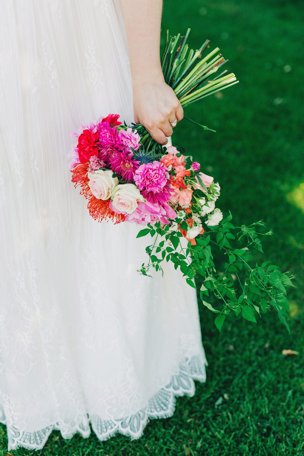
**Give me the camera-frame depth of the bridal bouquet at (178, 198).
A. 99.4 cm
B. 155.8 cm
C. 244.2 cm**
A

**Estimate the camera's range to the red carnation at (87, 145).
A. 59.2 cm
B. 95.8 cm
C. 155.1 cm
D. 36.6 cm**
B

